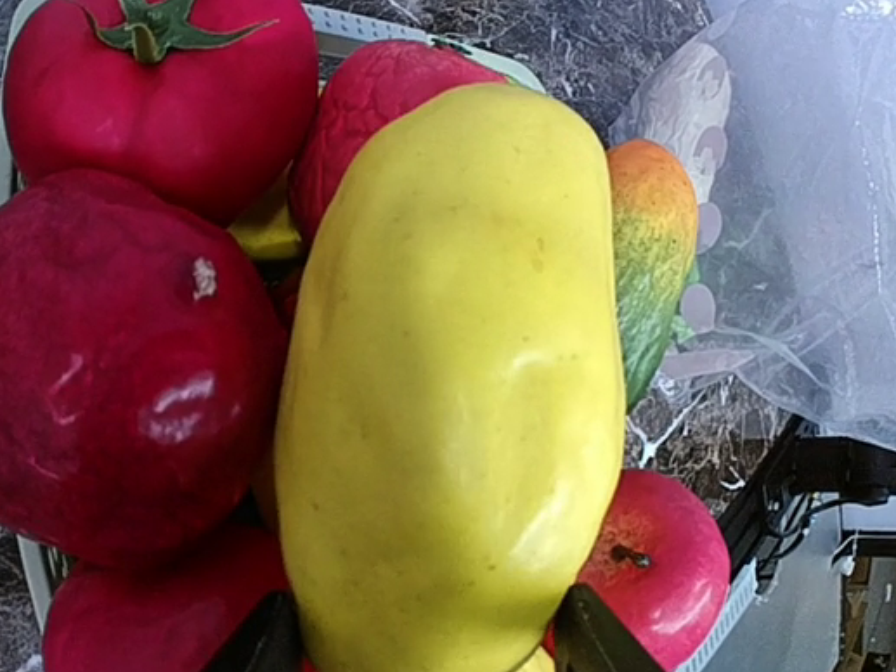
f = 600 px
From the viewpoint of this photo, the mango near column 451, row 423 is 0.069 metres away.
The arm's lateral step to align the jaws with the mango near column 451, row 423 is 0.002 metres to the right.
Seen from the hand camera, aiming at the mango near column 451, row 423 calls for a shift up.
